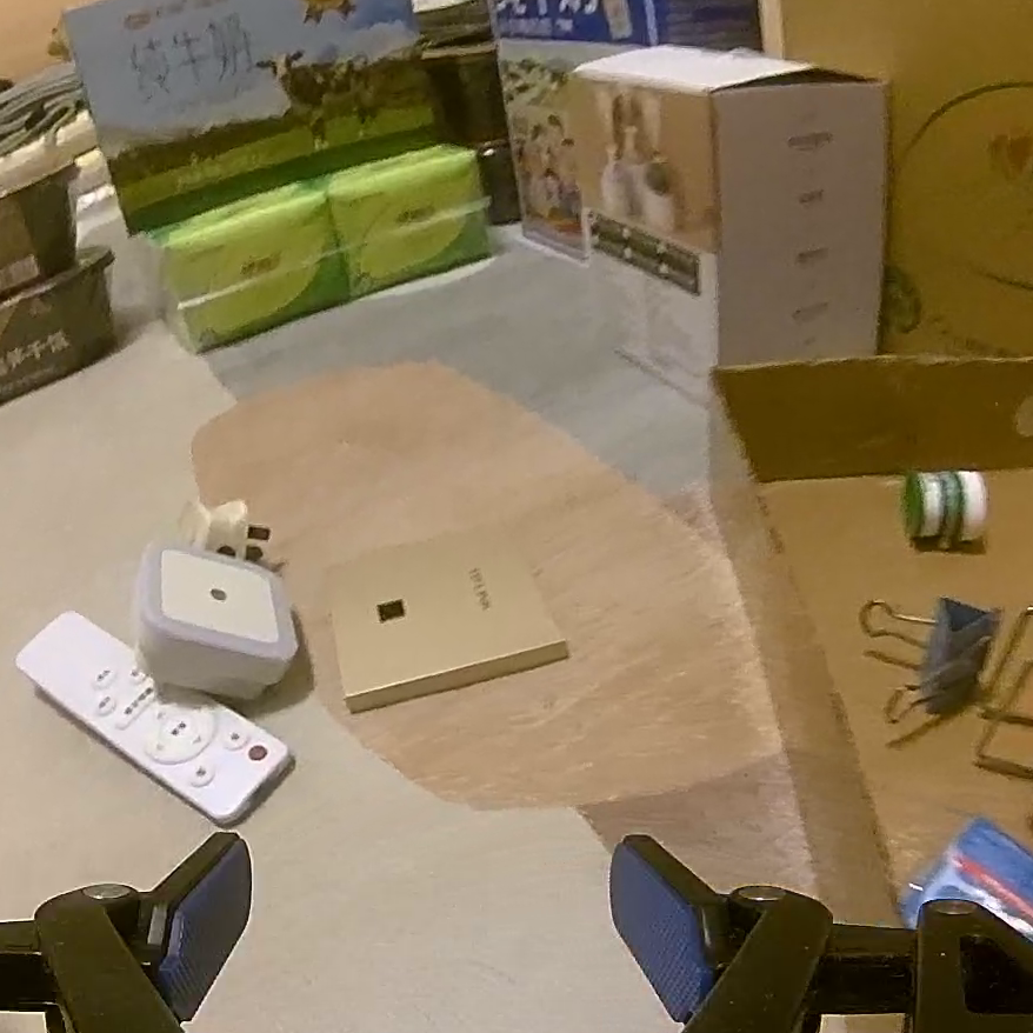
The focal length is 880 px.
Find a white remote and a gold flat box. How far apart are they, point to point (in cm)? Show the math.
White remote: at (152, 719), depth ≈ 33.4 cm
Gold flat box: at (448, 631), depth ≈ 35.0 cm
Offset across the image ≈ 12.2 cm
Depth offset = 35.0 − 33.4 = 1.6 cm
Total distance = √(offset across the image² + depth offset²) = √(12.2² + 1.6²) = 12.3 cm
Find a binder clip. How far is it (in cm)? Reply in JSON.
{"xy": [946, 652], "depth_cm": 26.8}
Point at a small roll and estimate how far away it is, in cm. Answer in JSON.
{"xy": [946, 507], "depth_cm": 33.0}
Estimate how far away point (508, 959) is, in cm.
25.4
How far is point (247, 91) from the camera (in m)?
0.58
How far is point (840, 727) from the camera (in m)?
0.22
